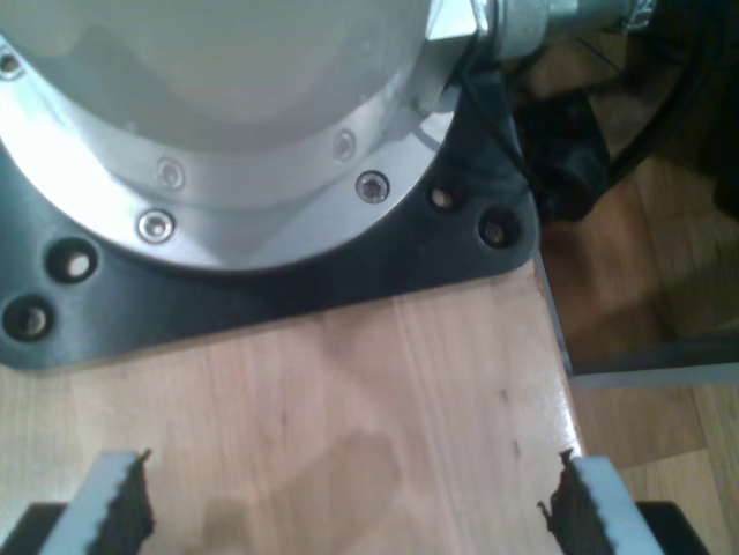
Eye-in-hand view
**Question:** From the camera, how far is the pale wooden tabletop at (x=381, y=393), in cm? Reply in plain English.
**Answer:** The camera is separated from the pale wooden tabletop at (x=381, y=393) by 18.8cm.

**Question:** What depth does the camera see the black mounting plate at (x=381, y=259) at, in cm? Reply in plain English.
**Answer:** Along the camera's viewing axis, the black mounting plate at (x=381, y=259) is 18.8cm out.

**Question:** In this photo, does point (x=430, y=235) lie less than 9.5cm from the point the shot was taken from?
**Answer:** No

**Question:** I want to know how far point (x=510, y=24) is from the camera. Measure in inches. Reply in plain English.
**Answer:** The depth of point (x=510, y=24) is 6.5in.

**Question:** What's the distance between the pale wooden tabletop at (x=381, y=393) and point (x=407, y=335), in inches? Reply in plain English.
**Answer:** A straight line from the pale wooden tabletop at (x=381, y=393) to point (x=407, y=335) would be 0.7in long.

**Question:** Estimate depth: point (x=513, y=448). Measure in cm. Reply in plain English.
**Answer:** In this image, the depth of point (x=513, y=448) is roughly 19.2cm.

